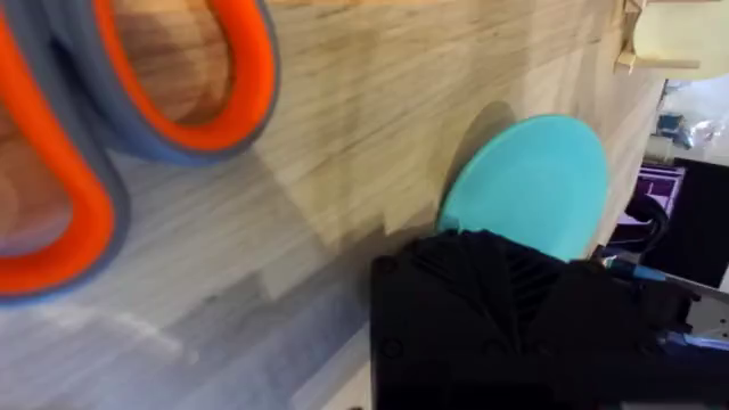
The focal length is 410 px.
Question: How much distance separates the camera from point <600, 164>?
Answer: around 0.211 m

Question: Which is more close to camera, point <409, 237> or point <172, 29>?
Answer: point <172, 29>

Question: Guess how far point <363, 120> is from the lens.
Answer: around 0.138 m

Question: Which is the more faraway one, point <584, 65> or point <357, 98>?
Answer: point <584, 65>

